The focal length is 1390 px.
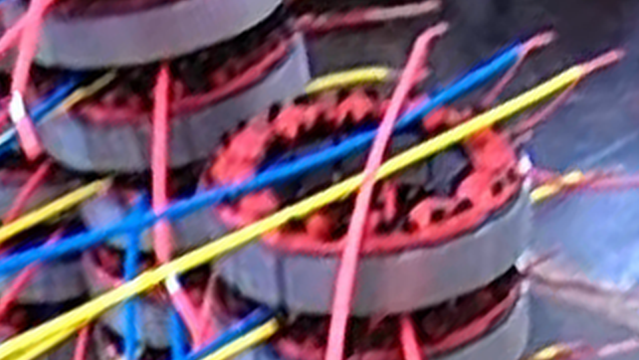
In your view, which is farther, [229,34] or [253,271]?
[229,34]

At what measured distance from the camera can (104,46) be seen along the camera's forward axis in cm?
41.6

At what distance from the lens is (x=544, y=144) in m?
0.920

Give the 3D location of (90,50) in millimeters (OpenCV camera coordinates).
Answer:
(-68, -38, 417)

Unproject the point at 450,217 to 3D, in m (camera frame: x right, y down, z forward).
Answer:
(0.033, 0.009, 0.346)

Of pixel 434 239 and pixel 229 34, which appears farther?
pixel 229 34

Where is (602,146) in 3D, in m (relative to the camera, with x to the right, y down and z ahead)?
(0.187, -0.022, 0.916)

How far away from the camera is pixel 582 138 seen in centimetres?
92.6

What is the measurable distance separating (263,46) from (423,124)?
0.208 feet

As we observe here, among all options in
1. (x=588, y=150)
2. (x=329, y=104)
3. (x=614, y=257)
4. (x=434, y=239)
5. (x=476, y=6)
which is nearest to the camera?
(x=434, y=239)

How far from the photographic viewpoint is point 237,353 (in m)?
0.371

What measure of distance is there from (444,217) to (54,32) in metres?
0.141

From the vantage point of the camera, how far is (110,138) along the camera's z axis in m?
0.424

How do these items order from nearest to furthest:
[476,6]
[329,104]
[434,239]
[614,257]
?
[434,239] → [329,104] → [614,257] → [476,6]

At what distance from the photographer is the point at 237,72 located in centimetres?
42.5

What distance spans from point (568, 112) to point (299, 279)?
67.3 centimetres

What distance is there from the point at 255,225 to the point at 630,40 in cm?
79.6

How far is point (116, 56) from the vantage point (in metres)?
0.418

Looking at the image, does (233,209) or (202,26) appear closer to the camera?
(233,209)

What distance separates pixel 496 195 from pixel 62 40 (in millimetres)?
144

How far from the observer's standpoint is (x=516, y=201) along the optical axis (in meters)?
0.360

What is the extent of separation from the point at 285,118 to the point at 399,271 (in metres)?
0.075

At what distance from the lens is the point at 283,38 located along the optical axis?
434 mm
